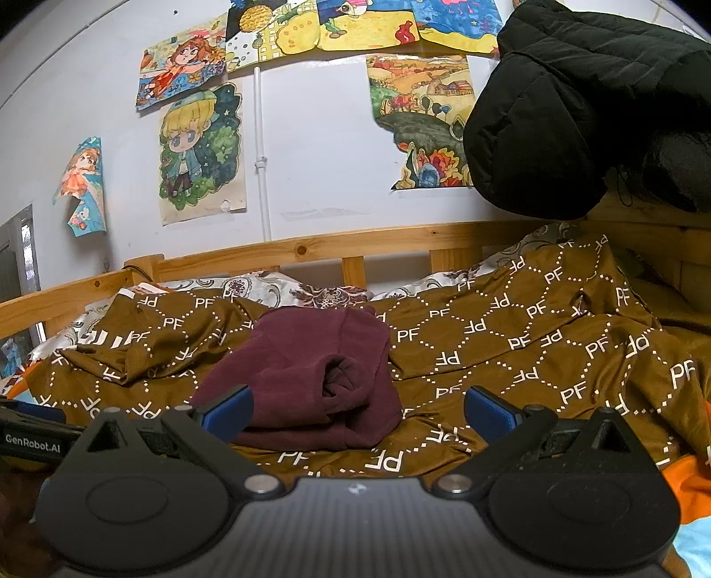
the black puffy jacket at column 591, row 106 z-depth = 12.3 in
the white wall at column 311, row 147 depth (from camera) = 27.9 in
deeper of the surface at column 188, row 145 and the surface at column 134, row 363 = the surface at column 188, row 145
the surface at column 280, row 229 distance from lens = 29.9 in
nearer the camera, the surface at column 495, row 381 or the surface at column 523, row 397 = the surface at column 523, row 397
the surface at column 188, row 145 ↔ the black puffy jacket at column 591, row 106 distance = 35.0 in
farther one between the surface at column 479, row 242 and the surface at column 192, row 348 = the surface at column 479, row 242
